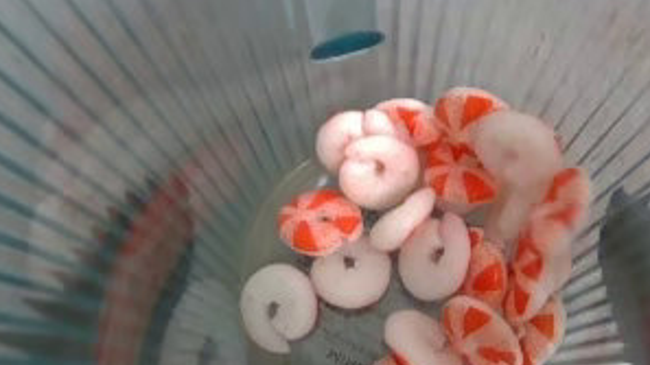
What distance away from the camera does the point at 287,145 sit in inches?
6.01

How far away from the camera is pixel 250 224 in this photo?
149mm

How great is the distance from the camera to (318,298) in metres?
0.143

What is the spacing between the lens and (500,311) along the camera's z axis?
0.451 ft

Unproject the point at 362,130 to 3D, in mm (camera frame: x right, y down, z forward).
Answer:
(8, -11, 149)

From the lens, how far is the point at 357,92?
0.156m

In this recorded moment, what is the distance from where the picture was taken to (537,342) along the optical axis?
0.446 ft

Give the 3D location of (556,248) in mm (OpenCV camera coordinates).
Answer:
(46, 13, 139)

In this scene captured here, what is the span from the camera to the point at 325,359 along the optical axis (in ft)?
0.466

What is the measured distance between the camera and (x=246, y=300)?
0.144m

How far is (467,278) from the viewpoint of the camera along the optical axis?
13.9 centimetres
